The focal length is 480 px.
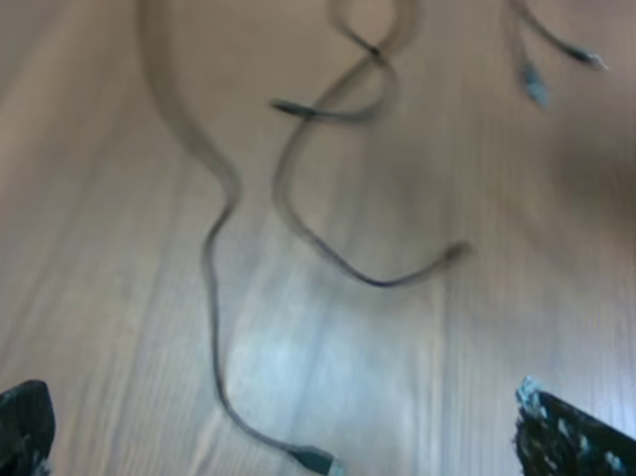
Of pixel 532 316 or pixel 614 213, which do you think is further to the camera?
pixel 614 213

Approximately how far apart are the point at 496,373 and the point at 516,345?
3.2 cm

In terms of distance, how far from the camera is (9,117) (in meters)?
0.54

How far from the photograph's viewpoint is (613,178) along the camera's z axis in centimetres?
49.1

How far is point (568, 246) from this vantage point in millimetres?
464

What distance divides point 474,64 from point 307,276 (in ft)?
1.03

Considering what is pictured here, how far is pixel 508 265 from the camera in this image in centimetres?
45.8

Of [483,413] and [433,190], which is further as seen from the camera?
[433,190]

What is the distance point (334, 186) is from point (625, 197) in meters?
0.29

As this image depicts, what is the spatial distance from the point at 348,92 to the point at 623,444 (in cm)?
50.8

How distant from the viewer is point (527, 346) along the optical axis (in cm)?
42.7

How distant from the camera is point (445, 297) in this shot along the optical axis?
447 millimetres

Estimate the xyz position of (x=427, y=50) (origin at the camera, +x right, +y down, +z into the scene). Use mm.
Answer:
(127, -219, 563)

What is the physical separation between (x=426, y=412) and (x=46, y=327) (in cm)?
36.1

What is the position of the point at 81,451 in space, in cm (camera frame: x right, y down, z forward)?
(-20.6, 18.6, 39.8)

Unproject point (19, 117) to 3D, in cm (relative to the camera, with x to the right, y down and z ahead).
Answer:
(-35.3, -14.3, 54.2)

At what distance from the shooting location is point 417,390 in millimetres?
414

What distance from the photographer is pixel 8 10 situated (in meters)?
0.55

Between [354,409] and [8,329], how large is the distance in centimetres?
33.9

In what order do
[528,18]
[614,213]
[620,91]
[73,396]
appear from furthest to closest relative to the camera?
[528,18] > [620,91] > [614,213] > [73,396]

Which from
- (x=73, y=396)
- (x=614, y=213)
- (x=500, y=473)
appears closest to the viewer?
(x=500, y=473)

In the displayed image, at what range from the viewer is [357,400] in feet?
1.35

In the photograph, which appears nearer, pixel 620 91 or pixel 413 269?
pixel 413 269
